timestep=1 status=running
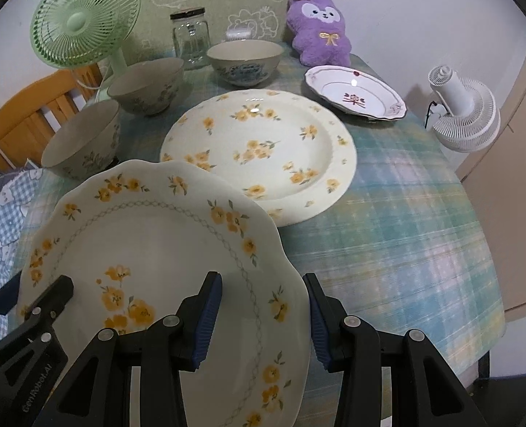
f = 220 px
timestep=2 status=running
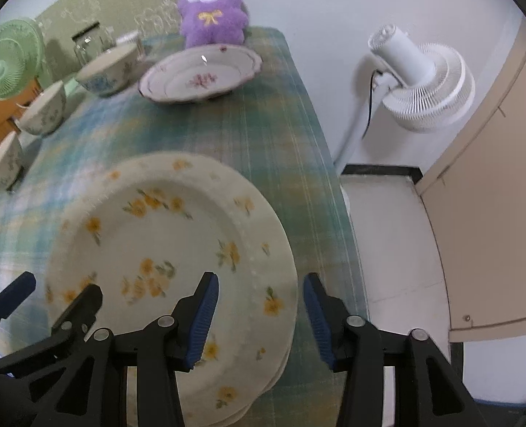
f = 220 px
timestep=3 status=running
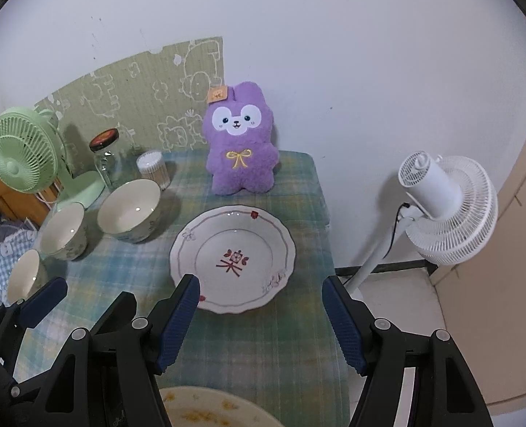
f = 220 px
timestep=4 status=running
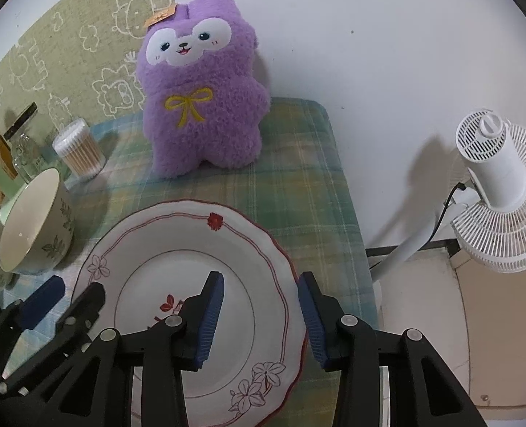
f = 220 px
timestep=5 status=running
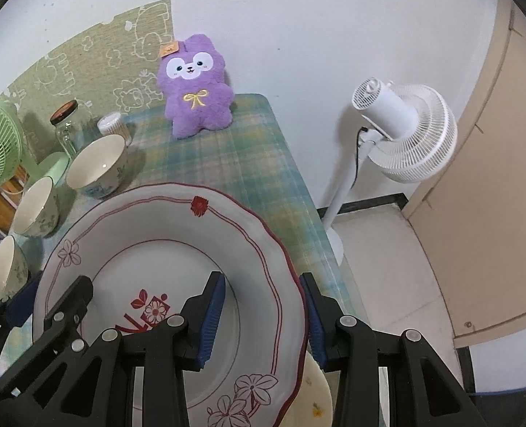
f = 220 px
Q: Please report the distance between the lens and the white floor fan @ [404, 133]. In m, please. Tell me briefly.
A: 0.438 m from the camera.
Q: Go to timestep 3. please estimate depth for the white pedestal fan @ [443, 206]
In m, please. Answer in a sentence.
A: I'd estimate 0.377 m.
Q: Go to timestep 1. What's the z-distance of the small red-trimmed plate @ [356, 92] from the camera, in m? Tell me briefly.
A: About 0.338 m.
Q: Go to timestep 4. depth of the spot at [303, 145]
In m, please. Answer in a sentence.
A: I'd say 0.239 m.
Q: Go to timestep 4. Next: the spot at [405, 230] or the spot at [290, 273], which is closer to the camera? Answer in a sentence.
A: The spot at [290, 273] is nearer.
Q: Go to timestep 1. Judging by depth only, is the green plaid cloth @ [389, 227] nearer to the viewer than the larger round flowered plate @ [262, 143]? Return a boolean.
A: True
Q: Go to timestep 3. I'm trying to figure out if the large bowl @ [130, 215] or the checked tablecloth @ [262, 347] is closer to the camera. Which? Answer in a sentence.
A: I'd say the checked tablecloth.
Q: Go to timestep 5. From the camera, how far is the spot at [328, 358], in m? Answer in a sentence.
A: It's about 0.062 m away.
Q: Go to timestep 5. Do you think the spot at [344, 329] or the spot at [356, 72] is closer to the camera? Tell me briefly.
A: The spot at [344, 329], it seems.
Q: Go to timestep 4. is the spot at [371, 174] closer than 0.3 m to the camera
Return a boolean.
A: False
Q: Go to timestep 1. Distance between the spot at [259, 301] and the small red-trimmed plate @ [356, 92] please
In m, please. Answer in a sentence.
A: It comes to 0.390 m.
